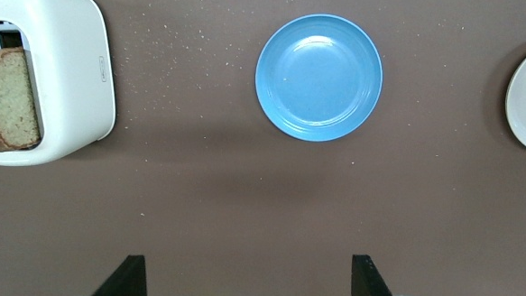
<question>Within the frame, could more equal-width items be lined up side by side to the right of the toaster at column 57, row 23 than to its left?</question>
<answer>Yes</answer>
<question>From the camera's view, which side of the gripper, left or right, is the same side the toaster is on?</question>
<answer>Left</answer>
